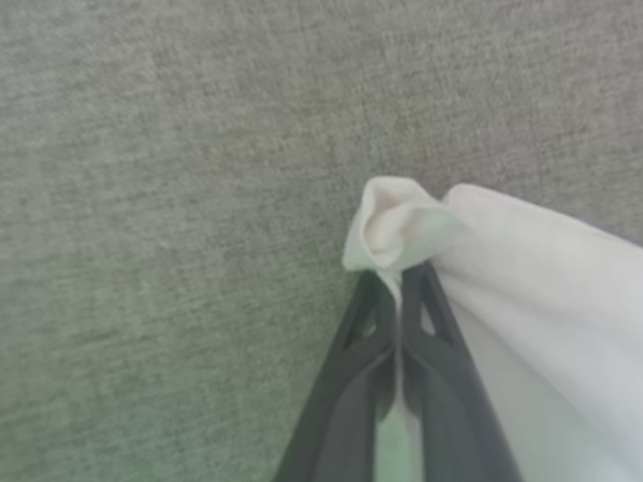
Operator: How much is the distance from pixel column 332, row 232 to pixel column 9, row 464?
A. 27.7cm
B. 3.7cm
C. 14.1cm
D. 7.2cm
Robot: D
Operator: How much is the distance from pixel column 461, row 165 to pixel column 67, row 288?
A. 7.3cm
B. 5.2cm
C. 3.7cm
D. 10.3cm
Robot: A
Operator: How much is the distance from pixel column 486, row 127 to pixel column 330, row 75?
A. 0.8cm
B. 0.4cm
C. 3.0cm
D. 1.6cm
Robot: C
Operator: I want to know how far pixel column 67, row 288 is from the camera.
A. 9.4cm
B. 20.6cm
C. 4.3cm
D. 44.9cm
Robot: A
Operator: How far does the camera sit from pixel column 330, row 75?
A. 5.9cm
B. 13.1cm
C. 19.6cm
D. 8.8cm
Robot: D
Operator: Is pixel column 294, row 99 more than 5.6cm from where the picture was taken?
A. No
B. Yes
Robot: B
